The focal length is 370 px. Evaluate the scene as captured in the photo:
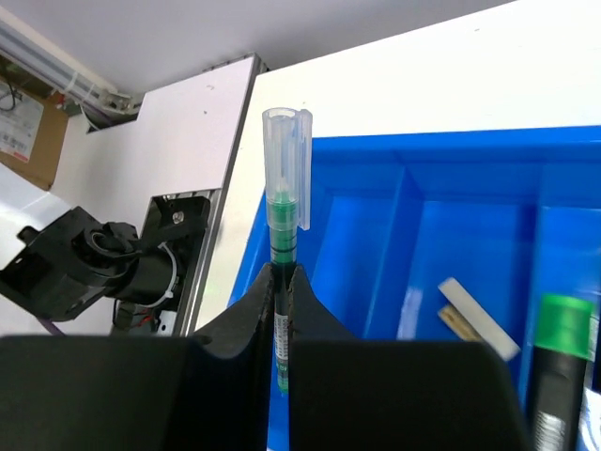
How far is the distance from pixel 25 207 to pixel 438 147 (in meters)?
0.30

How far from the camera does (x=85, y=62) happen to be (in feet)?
1.80

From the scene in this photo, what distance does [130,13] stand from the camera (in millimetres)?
451

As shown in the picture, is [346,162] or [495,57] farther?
[495,57]

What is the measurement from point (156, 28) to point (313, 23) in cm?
20.7

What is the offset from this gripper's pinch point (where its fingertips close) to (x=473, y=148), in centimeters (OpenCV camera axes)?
(10.2, -6.2, 5.4)

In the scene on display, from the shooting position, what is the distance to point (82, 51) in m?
0.53

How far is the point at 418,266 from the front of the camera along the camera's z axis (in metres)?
0.27

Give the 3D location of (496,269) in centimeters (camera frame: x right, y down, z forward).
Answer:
(13.2, 2.6, 24.7)

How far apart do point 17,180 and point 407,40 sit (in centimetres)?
36.9

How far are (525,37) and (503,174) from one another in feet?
0.53

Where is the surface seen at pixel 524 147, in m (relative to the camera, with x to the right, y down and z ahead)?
(0.117, -0.043, 0.190)

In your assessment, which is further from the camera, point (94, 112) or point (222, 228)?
point (94, 112)

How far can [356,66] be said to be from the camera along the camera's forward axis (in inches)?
15.11

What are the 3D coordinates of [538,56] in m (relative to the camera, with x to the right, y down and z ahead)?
(0.189, -0.139, 0.289)

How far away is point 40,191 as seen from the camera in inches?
11.76

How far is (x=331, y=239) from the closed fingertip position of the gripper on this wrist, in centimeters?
17.3

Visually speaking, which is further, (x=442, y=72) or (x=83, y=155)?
(x=83, y=155)

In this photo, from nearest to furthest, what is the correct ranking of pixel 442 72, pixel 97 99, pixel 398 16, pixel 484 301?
1. pixel 484 301
2. pixel 442 72
3. pixel 398 16
4. pixel 97 99

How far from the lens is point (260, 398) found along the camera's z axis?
0.216 feet

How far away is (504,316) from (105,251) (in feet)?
0.99

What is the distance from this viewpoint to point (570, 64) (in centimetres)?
27.5

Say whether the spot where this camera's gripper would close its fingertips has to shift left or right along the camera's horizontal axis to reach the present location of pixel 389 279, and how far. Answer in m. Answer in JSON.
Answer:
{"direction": "right", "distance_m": 0.064}

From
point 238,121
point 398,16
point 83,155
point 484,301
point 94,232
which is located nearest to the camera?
point 484,301

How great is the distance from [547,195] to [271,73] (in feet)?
1.11

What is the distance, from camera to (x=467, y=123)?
0.30 metres

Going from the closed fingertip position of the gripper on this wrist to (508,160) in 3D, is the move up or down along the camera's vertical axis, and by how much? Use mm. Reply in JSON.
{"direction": "up", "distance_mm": 56}
